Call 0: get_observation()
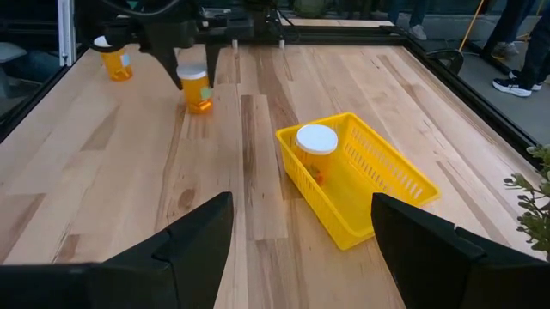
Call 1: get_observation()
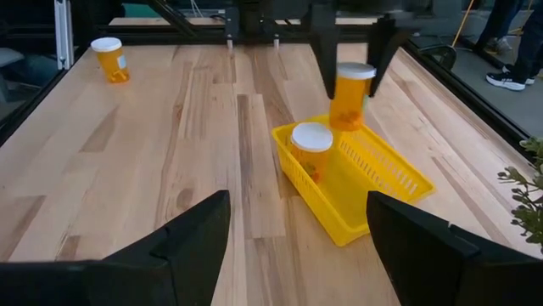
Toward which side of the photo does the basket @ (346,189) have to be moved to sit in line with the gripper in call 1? left
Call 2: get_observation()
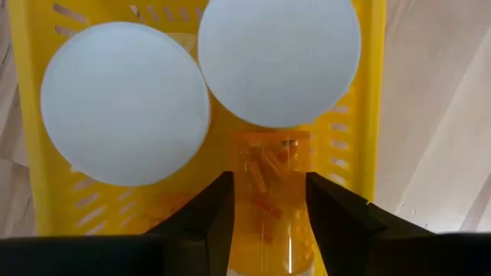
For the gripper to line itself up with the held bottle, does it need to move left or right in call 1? right
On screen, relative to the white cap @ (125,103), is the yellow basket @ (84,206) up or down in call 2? down
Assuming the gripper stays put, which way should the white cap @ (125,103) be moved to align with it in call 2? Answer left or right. right
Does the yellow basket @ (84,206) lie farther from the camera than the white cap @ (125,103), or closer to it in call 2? farther
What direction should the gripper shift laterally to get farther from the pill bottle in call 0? right
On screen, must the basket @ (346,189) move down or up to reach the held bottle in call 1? up
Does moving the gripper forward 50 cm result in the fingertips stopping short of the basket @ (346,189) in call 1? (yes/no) no
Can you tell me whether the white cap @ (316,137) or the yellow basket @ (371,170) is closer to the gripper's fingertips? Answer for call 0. the white cap
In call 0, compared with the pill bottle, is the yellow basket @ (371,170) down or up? down
